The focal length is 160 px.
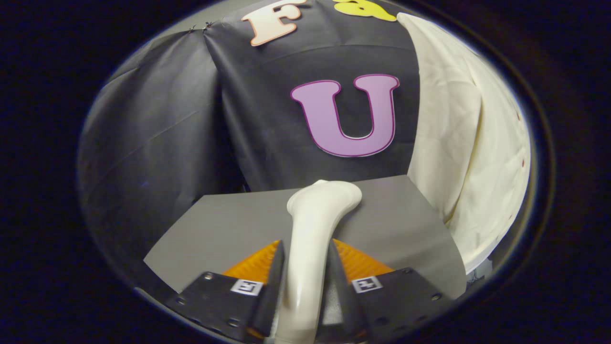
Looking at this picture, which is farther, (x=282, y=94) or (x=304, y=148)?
(x=304, y=148)

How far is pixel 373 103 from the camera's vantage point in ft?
1.235

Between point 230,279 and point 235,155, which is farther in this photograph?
point 235,155

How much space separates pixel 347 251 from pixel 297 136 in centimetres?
42.5

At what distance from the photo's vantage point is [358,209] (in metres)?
0.206

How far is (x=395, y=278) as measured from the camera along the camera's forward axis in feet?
0.195

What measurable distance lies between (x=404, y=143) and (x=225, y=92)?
60.2 centimetres

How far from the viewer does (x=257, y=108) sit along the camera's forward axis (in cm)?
40.8

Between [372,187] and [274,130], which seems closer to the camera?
[372,187]

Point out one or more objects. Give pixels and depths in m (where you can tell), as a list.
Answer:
- cream garment [468, 148]
- white garment steamer [312, 239]
- grey table [229, 229]: 0.218 m

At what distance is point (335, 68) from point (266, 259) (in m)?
0.493

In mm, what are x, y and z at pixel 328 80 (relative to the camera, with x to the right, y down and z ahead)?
(53, -316, 355)

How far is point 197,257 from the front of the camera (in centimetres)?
15.6

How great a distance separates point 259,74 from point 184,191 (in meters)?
0.463

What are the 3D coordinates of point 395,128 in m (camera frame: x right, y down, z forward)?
(0.268, -0.177, 0.414)

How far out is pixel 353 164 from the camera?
50.8cm

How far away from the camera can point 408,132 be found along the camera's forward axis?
41.2cm

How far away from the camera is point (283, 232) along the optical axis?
19.7 centimetres
